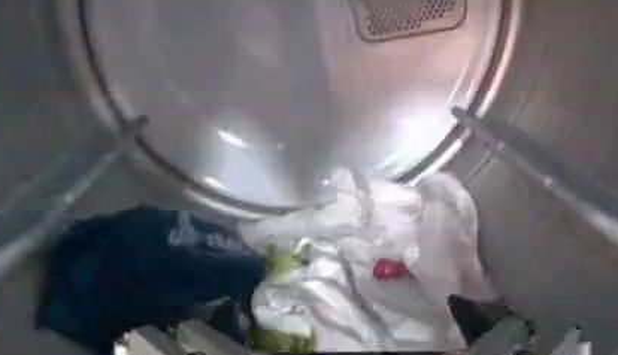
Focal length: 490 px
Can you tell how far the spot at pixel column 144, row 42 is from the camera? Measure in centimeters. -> 65.2 centimeters from the camera.
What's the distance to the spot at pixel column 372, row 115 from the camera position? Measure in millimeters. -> The camera is 706 millimeters from the spot at pixel column 372, row 115.
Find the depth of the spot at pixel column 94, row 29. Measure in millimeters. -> It's about 620 millimeters away.
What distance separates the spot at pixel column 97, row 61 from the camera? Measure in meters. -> I'd say 0.630 meters.
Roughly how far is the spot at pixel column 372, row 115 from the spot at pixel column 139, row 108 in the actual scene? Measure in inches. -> Estimated: 12.7 inches.
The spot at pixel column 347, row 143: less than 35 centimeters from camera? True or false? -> False
